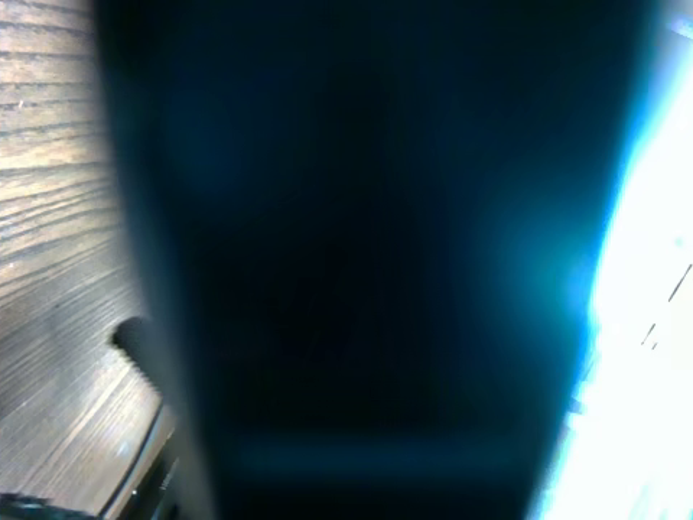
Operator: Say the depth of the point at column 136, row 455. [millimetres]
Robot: The camera is separated from the point at column 136, row 455 by 413 millimetres.
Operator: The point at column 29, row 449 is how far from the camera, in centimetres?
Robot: From where the picture was taken, the point at column 29, row 449 is about 22.4 centimetres away.
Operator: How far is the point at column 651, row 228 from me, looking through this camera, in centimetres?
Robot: The camera sees the point at column 651, row 228 at a depth of 94.6 centimetres.
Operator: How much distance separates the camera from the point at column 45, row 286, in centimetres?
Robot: The point at column 45, row 286 has a depth from the camera of 19.2 centimetres.
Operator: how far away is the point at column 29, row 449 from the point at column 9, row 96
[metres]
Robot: The distance separating the point at column 9, row 96 and the point at column 29, row 449 is roughly 0.168 metres.
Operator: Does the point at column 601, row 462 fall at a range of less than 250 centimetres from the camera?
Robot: yes
